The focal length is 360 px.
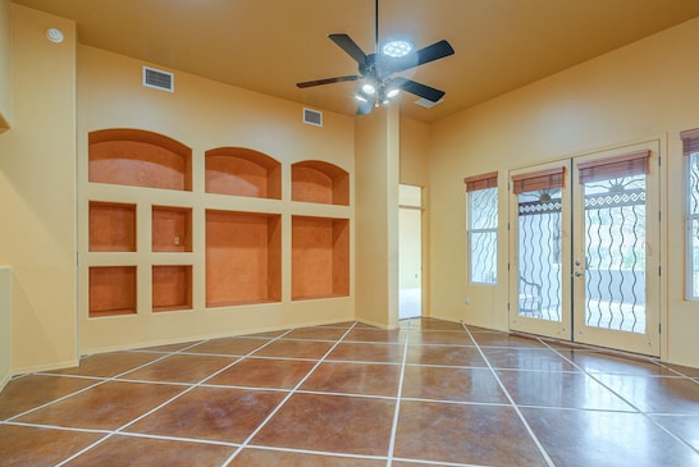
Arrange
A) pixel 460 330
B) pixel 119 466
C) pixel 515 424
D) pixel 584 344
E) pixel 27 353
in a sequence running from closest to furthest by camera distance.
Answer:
pixel 119 466 → pixel 515 424 → pixel 27 353 → pixel 584 344 → pixel 460 330

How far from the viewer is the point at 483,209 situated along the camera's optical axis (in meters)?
5.90

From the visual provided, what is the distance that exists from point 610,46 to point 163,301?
6749 mm

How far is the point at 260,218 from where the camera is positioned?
6.17 metres

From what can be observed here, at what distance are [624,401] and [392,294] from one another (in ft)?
10.8

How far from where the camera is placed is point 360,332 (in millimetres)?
5492

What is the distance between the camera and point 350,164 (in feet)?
21.3

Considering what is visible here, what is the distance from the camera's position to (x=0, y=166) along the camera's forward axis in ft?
12.2

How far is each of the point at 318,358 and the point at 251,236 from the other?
273cm

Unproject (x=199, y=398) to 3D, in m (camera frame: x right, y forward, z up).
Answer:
(-1.24, 3.03, -1.38)

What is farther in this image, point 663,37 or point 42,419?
point 663,37

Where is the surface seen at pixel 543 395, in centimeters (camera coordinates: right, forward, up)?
(164, 295, -137)

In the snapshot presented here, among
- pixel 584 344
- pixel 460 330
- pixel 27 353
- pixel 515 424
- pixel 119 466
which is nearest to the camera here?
pixel 119 466

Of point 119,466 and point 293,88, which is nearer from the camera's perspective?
point 119,466

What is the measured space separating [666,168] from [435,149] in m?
3.51

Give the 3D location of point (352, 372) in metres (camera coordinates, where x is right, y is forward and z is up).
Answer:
(0.04, 3.61, -1.41)

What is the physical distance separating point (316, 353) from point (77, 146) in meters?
3.68

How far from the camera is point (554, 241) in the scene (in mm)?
4894

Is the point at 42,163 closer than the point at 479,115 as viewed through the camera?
Yes

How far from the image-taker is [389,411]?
107 inches

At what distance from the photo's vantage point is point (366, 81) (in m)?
3.30

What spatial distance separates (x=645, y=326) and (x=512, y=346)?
4.81 ft

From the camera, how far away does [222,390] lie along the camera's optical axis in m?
3.19
